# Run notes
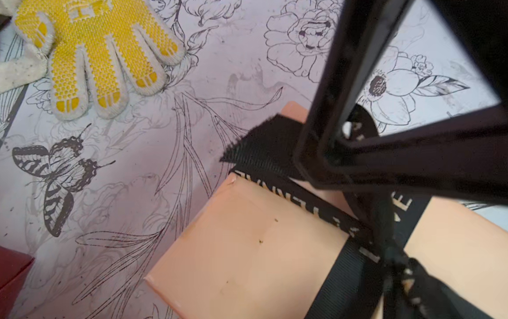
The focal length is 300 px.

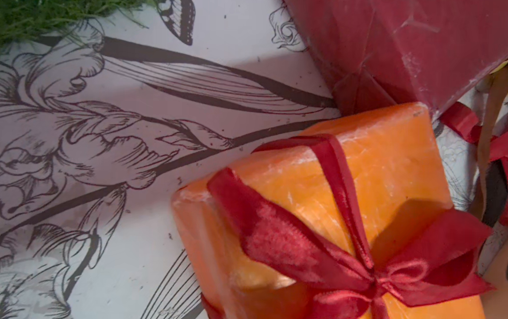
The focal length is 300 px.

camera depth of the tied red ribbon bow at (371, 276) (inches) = 4.7
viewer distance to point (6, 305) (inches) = 5.9
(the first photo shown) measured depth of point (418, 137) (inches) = 3.0
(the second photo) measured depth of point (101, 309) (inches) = 6.4
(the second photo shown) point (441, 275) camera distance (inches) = 5.1
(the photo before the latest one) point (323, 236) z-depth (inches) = 5.9
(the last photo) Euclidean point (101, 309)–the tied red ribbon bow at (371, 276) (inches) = 5.5
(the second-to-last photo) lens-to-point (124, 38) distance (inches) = 12.2
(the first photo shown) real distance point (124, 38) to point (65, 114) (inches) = 3.5
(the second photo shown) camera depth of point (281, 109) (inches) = 8.5
